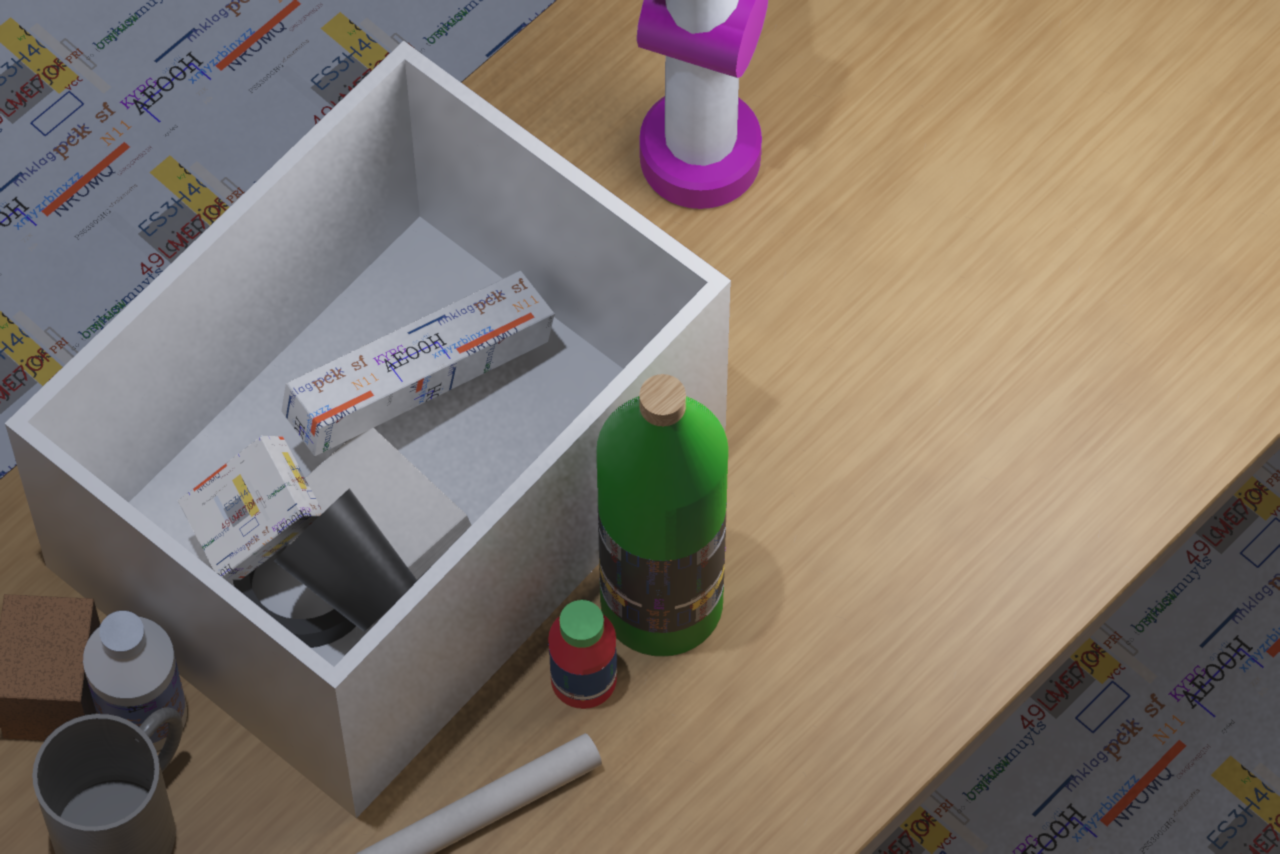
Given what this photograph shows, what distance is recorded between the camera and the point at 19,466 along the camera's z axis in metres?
2.894

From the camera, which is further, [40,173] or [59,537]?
[40,173]

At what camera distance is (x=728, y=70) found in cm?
300.5

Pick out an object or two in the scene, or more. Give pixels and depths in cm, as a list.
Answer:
- box (250,507): 295.1 cm

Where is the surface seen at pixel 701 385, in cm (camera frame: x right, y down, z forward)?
(4.3, -2.9, 297.9)

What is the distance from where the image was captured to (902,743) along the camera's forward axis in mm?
2970

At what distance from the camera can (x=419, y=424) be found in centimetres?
308.6

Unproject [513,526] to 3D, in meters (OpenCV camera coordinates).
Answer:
(-0.085, 0.067, 2.839)

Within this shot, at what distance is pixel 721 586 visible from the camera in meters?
2.969

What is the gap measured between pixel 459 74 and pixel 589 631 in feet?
4.531

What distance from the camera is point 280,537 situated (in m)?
2.948

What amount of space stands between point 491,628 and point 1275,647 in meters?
1.185

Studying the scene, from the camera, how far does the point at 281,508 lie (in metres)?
2.938

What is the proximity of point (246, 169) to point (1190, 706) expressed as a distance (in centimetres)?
105.6

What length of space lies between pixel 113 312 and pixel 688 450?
4.590 feet

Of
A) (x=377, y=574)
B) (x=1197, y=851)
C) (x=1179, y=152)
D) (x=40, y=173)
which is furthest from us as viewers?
(x=40, y=173)

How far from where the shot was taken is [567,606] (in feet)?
9.556

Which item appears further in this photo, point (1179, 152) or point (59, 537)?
point (1179, 152)
